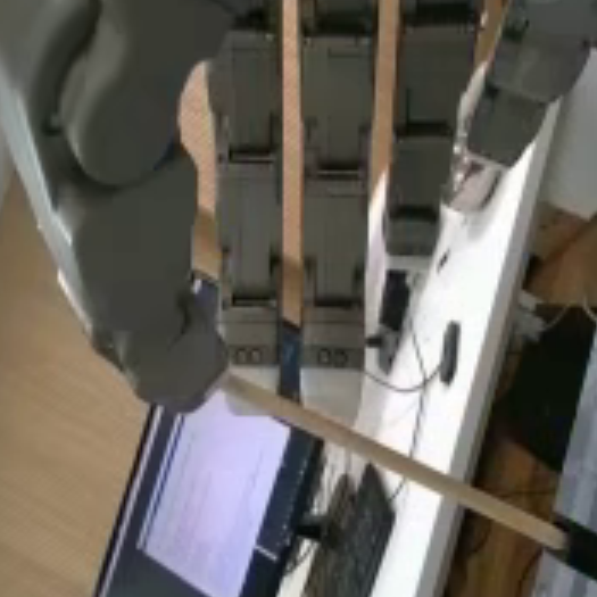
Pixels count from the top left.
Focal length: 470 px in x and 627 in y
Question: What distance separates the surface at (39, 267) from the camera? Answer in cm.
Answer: 257.5 centimeters

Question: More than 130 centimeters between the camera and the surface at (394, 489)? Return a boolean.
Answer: false

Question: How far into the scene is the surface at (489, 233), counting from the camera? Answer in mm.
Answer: 599 millimeters

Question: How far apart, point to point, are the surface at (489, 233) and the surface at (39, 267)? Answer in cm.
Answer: 258.5 centimeters

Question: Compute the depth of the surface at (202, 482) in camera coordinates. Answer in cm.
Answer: 86.3 centimeters

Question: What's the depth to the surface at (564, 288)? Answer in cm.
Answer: 155.1 centimeters

